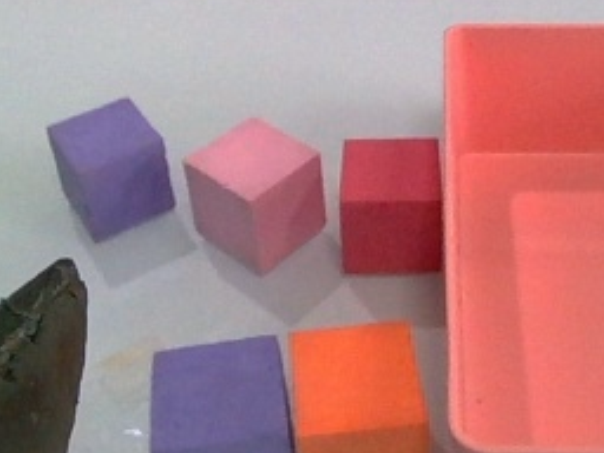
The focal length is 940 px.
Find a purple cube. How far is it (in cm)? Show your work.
Pixel: (220, 421)
Opposite edges: (151, 442), (289, 422)
Apparent span = sqrt((289 - 151)^2 + (442 - 422)^2) = 139 px
Physical span: about 6.1 cm
Depth = focal length * physical span / apparent span = 940 * 6.1 / 139 = 41.3 cm
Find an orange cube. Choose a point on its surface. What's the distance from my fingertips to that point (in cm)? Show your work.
Where the fingertips would meet: pixel (471, 302), depth: about 10.0 cm
Orange cube: pixel (357, 385), depth: about 43.0 cm
Ahead = object depth - fingertip depth = 43.0 - 10.0 = 33.0 cm
Right of the fingertips: about -2.6 cm
Down from the fingertips: about 11.2 cm
Total distance = sqrt(ahead^2 + right^2 + down^2) = sqrt(33.0^2 + (-2.6)^2 + 11.2^2) = 34.9 cm
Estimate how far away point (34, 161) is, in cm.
68.0
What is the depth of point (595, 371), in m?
0.508
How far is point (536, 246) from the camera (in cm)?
59.2
